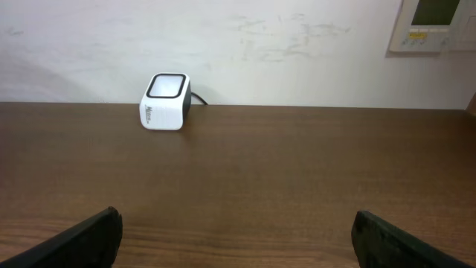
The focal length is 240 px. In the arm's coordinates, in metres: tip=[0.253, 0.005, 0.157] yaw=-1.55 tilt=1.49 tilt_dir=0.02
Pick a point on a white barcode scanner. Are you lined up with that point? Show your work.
White barcode scanner: at (164, 106)
Spot straight below the gripper: below the picture
Error right in the picture: about -0.144 m
Error up in the picture: about 0.384 m
Picture right, in the arm's axes = (cos(yaw), sin(yaw)) = (cos(-1.55), sin(-1.55)) = (0.021, -1.000)
Picture up, in the arm's axes = (-sin(yaw), cos(yaw)) = (1.000, 0.021)
Move = error right * picture right + error up * picture up = -0.144 * (0.021, -1.000) + 0.384 * (1.000, 0.021) = (0.381, 0.152) m
Target = tip + move = (0.253, 0.005) + (0.381, 0.152) = (0.634, 0.157) m
Distance to move = sqrt(0.381^2 + 0.152^2) = 0.410 m
Lined up (within 0.02 m)? 0.410 >= 0.02, so no
